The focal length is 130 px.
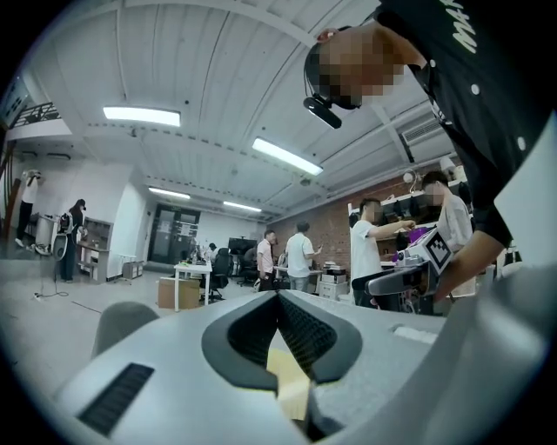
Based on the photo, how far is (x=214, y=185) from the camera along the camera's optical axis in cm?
382.7

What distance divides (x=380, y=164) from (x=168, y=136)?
438.7cm

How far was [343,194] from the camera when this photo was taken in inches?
124.69

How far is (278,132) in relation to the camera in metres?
1.945

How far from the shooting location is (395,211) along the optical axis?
150.1 cm

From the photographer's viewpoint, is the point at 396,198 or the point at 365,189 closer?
the point at 396,198

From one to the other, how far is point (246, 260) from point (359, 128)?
5120 millimetres

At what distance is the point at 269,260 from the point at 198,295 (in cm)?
151.4

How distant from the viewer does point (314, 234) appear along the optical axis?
3.943 m

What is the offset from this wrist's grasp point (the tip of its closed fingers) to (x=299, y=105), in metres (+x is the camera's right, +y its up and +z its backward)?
(0.298, 1.693, -1.332)

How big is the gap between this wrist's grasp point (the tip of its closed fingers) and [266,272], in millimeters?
2509

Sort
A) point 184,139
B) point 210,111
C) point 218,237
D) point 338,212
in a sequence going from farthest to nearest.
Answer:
point 218,237 → point 338,212 → point 184,139 → point 210,111

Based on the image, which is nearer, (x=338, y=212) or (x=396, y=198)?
(x=396, y=198)

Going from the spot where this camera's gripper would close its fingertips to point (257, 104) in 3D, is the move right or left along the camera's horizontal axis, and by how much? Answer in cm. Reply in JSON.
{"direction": "left", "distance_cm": 29.1}

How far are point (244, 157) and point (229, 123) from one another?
0.830 metres

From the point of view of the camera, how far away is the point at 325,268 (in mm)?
2766

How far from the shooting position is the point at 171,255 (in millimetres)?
4557

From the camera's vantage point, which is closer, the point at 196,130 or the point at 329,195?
the point at 196,130

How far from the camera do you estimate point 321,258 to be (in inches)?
138.42

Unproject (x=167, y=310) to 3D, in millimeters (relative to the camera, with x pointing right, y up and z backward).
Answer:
(-1872, -1477, -1613)

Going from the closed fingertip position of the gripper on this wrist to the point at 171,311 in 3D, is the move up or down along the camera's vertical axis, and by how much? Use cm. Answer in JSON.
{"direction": "down", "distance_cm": 143.3}

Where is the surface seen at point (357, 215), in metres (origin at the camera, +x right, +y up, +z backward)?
(1.365, 0.143, -2.063)

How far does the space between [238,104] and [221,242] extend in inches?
199.32

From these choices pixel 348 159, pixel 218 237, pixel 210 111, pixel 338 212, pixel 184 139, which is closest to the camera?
pixel 210 111

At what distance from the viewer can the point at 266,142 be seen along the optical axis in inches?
67.02

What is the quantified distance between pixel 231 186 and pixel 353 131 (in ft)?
11.219

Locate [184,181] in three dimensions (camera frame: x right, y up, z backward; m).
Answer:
(-2.874, 1.344, -3.510)
